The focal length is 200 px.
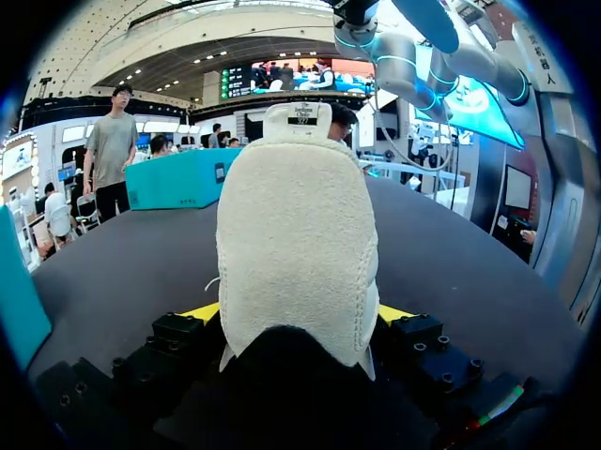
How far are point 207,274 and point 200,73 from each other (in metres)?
7.648

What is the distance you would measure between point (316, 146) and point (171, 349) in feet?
0.287

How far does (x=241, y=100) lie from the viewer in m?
5.783

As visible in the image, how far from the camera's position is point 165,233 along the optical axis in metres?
0.290

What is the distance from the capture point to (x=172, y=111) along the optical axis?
5.354 m

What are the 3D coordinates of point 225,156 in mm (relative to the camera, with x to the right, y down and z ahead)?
(-209, -212, 516)

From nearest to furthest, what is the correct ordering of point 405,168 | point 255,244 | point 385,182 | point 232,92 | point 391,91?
1. point 255,244
2. point 391,91
3. point 385,182
4. point 405,168
5. point 232,92

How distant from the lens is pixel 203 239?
0.891 feet

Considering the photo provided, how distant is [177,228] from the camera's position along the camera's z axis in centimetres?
31.4

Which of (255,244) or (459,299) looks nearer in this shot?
(255,244)

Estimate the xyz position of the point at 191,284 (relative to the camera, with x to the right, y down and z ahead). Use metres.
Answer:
(-0.108, 0.055, 0.173)

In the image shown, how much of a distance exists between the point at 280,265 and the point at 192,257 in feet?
0.685

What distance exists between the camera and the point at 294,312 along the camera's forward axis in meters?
0.057

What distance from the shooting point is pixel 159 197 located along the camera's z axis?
0.426 m

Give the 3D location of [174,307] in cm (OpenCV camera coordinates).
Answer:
(-10.9, 6.9, 14.0)

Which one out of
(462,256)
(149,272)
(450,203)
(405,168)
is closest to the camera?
(149,272)

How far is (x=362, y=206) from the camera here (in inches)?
2.38

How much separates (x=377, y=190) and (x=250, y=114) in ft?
23.479

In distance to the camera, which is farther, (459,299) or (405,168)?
(405,168)

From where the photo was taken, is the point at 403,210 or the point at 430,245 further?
the point at 403,210

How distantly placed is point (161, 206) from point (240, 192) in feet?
1.688

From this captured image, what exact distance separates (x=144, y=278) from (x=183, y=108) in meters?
8.400

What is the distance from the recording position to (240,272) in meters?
0.060
